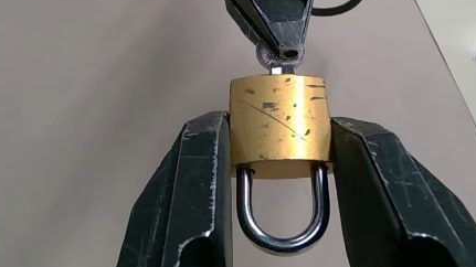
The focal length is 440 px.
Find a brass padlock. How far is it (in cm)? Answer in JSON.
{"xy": [281, 123], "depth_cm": 10.1}
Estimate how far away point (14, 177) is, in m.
0.18
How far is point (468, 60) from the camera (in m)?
0.38
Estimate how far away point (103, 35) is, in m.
0.24
